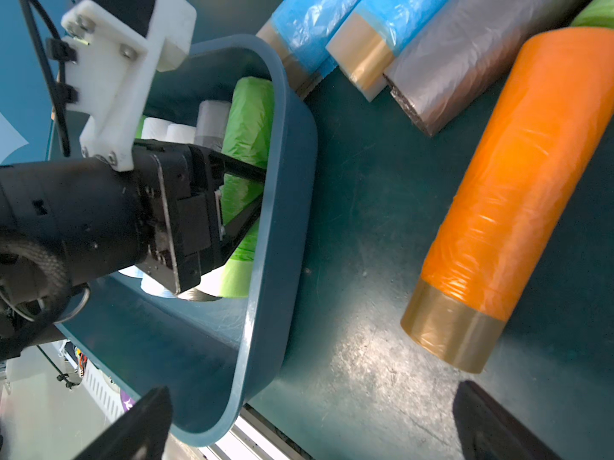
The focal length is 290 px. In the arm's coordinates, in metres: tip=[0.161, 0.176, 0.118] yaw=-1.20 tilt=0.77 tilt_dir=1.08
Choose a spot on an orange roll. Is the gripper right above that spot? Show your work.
Orange roll: at (575, 66)
Going straight down, the gripper lands at: (399, 342)
Gap right in the image ≈ 0.084 m
Gap up in the image ≈ 0.123 m
Image right, in the arm's axes = (cos(yaw), sin(yaw)) = (cos(-1.20), sin(-1.20)) = (0.362, -0.932)
Image up, in the arm's axes = (-sin(yaw), cos(yaw)) = (0.932, 0.362)
Move = gap right × image right + gap up × image up = 0.084 × (0.362, -0.932) + 0.123 × (0.932, 0.362) = (0.145, -0.034) m
Target = tip + move = (0.161, 0.176) + (0.145, -0.034) = (0.306, 0.142) m
Distance to move = √(0.145² + (-0.034)²) = 0.149 m
Lined up (within 0.02 m)? 0.149 ≥ 0.02, so no
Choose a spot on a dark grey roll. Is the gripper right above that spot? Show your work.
Dark grey roll: at (464, 48)
Going straight down, the gripper lands at: (399, 342)
Gap right in the image ≈ 0.045 m
Gap up in the image ≈ 0.147 m
Image right, in the arm's axes = (cos(yaw), sin(yaw)) = (cos(-1.20), sin(-1.20)) = (0.362, -0.932)
Image up, in the arm's axes = (-sin(yaw), cos(yaw)) = (0.932, 0.362)
Move = gap right × image right + gap up × image up = 0.045 × (0.362, -0.932) + 0.147 × (0.932, 0.362) = (0.153, 0.011) m
Target = tip + move = (0.161, 0.176) + (0.153, 0.011) = (0.314, 0.187) m
Distance to move = √(0.153² + 0.011²) = 0.153 m
Lined up (within 0.02 m)? 0.153 ≥ 0.02, so no
